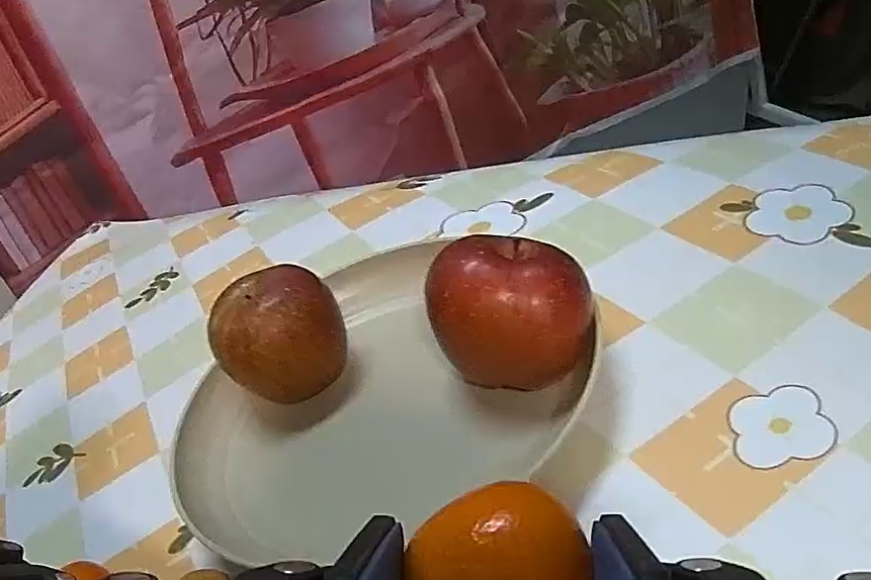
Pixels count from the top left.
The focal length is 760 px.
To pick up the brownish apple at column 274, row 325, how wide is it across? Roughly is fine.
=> 60 millimetres.
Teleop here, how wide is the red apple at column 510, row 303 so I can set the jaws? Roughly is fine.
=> 65 millimetres.
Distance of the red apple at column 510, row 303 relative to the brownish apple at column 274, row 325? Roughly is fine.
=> 107 millimetres.
